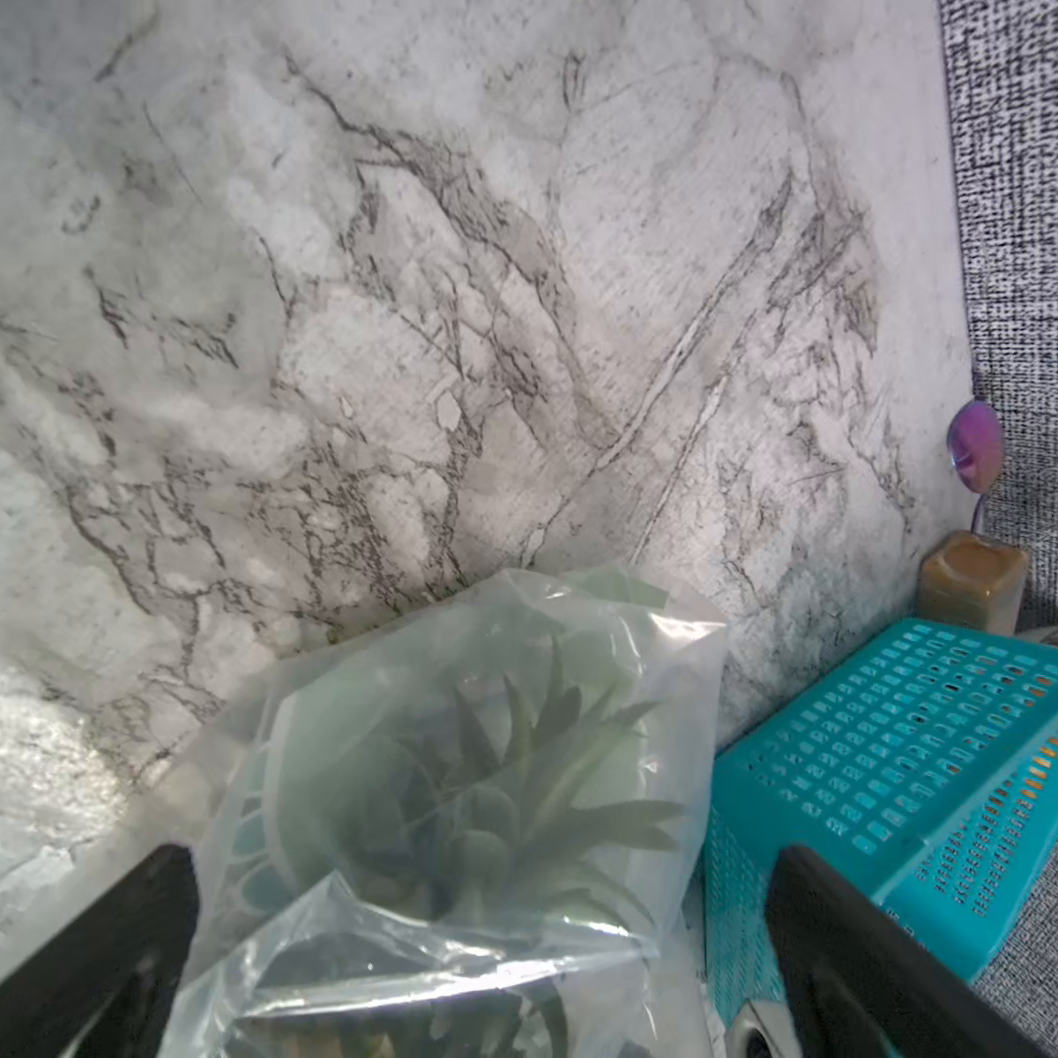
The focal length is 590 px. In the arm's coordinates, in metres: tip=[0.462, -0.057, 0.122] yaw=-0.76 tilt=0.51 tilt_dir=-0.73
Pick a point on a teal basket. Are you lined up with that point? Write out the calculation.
Teal basket: at (920, 769)
Going straight down, the gripper lands at: (294, 565)
Gap right in the image ≈ 0.267 m
Gap up in the image ≈ -0.138 m
Image right, in the arm's axes = (cos(yaw), sin(yaw)) = (cos(-0.76), sin(-0.76)) = (0.725, -0.689)
Image up, in the arm's axes = (-sin(yaw), cos(yaw)) = (0.689, 0.725)
Move = gap right * image right + gap up * image up = 0.267 * (0.725, -0.689) + (-0.138) * (0.689, 0.725) = (0.098, -0.284) m
Goal = tip + move = (0.462, -0.057) + (0.098, -0.284) = (0.560, -0.341) m
Length of the move = sqrt(0.098^2 + (-0.284)^2) = 0.300 m
Lined up (within 0.02 m)? 0.300 >= 0.02, so no
